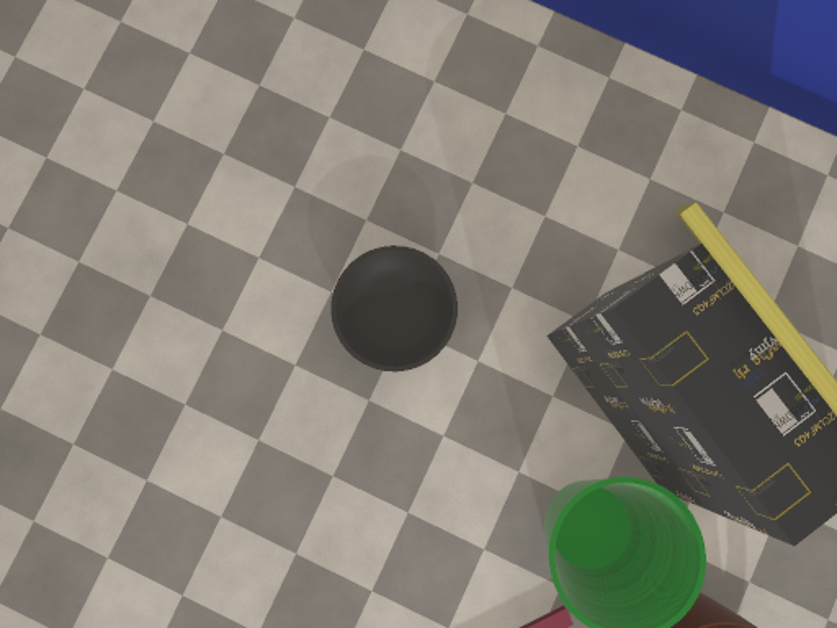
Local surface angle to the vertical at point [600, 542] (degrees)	90
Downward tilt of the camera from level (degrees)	84
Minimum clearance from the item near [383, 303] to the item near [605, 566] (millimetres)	107
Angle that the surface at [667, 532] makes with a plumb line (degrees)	9
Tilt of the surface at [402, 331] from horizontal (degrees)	0
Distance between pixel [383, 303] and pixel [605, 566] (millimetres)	208
